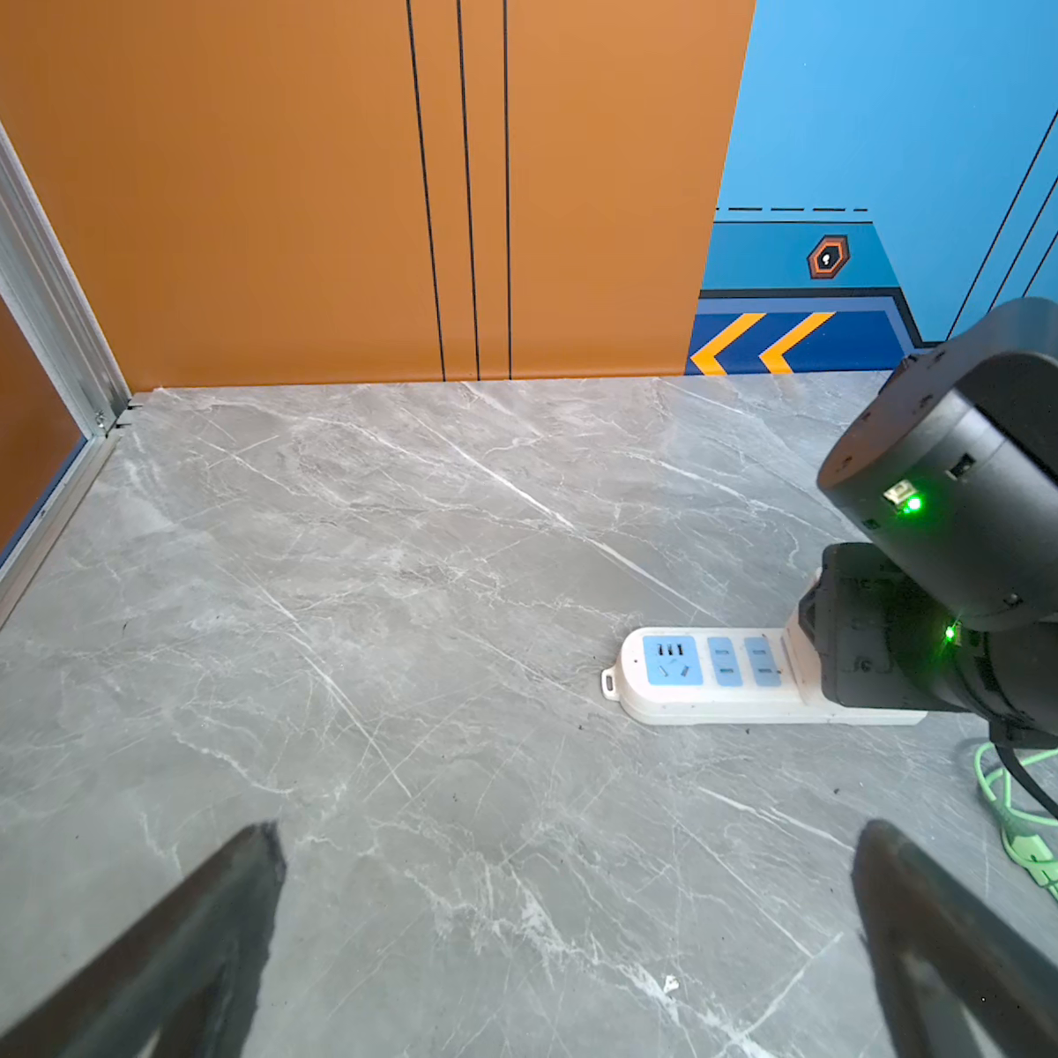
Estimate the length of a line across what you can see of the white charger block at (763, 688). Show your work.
Physical size ≈ 5.7 cm
Edge pixels: (763, 628), (763, 723)
Apparent size = 723 - 628 = 95 px
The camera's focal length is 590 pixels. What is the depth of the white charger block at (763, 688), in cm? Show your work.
Distance = focal length × physical size / apparent size = 590 × 5.7 / 95 = 35.4 cm
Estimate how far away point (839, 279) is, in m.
0.64
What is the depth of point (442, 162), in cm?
51.5
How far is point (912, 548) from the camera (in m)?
0.17
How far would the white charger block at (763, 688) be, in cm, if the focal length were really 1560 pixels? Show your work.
Distance = focal length × physical size / apparent size = 1560 × 5.7 / 95 = 93.6 cm
